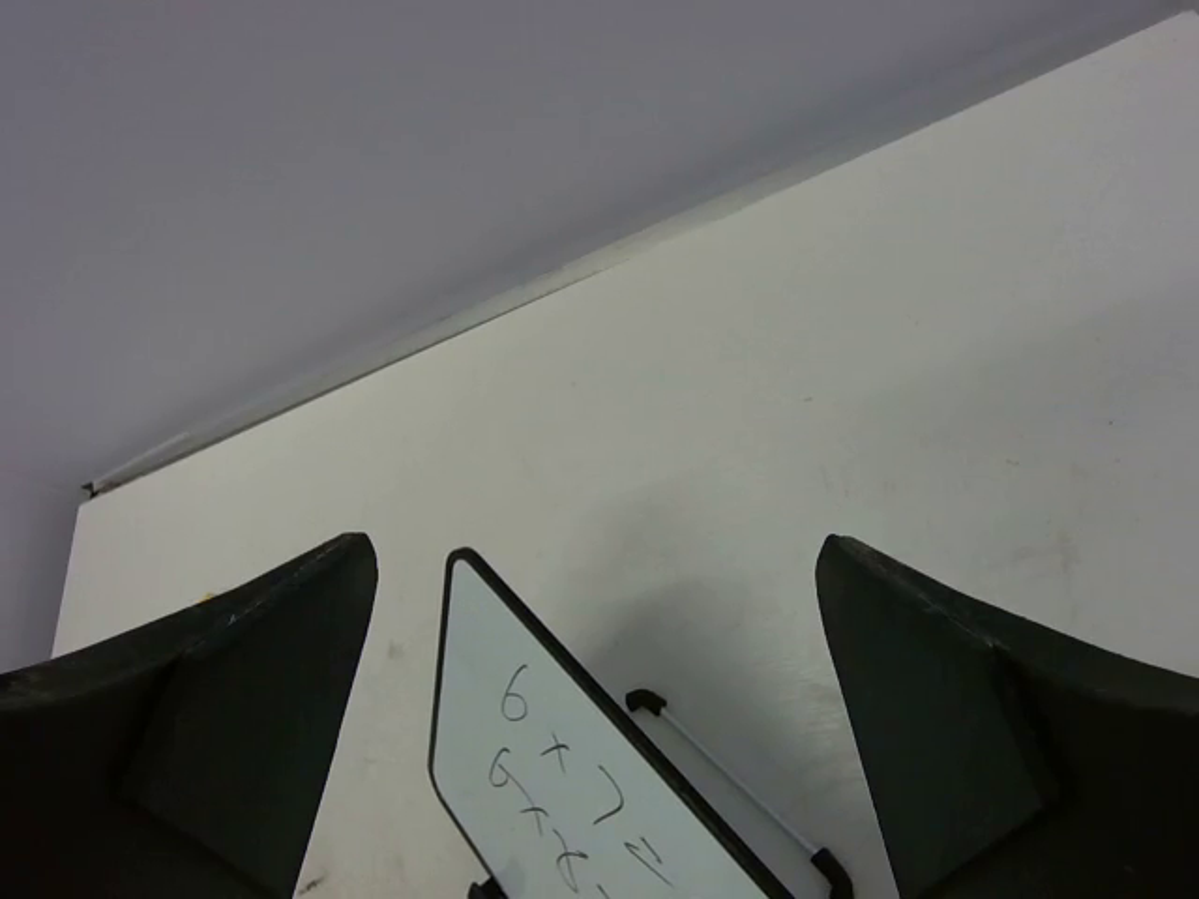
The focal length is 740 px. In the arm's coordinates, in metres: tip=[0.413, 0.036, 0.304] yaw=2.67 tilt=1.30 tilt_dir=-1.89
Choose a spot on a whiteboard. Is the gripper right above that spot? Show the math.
Whiteboard: pixel (559, 795)
Going straight down, the gripper lands at: (873, 670)
Offset right in the picture: about -0.131 m
Offset up in the picture: about -0.060 m
Picture right, in the arm's axes = (cos(yaw), sin(yaw)) = (cos(2.67), sin(2.67)) = (-0.891, 0.454)
Picture up, in the arm's axes = (-sin(yaw), cos(yaw)) = (-0.454, -0.891)
Move = offset right * picture right + offset up * picture up = -0.131 * (-0.891, 0.454) + (-0.060) * (-0.454, -0.891) = (0.144, -0.006) m
Goal = tip + move = (0.413, 0.036) + (0.144, -0.006) = (0.557, 0.030) m
Distance to move = sqrt(0.144^2 + (-0.006)^2) = 0.144 m
Lined up (within 0.02 m)? 0.144 >= 0.02, so no
